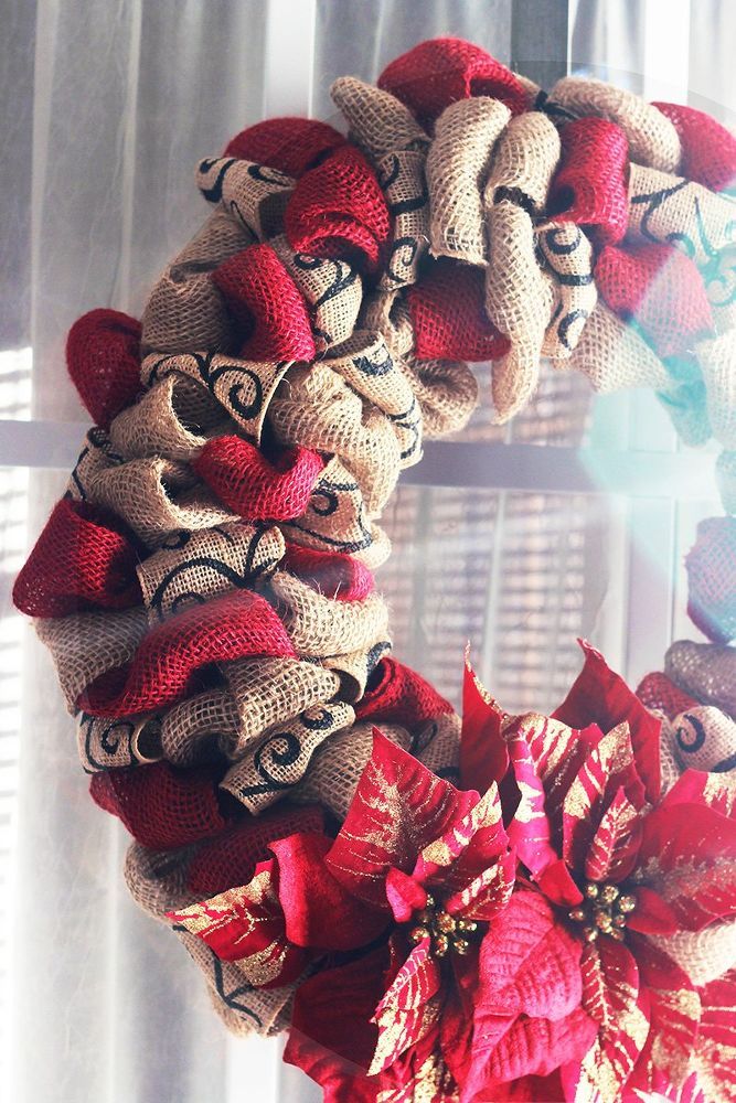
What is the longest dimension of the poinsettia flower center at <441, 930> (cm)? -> Best guess, 3.3 cm.
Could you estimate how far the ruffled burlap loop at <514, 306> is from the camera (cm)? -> Maybe 92.8 cm.
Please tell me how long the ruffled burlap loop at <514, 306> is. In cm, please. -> My estimate is 12.0 cm.
